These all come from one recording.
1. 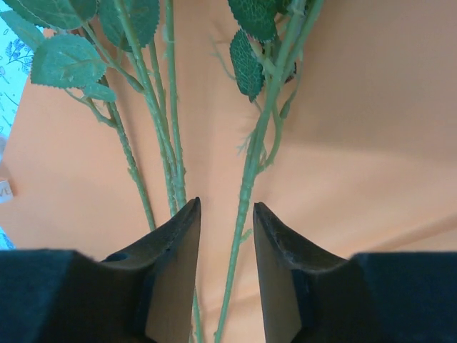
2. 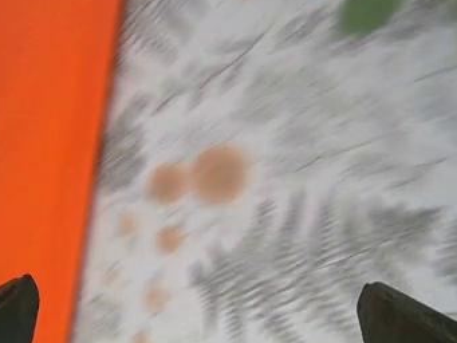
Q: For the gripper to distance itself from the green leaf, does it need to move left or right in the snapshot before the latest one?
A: Right
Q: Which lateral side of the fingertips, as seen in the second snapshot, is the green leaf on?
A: Right
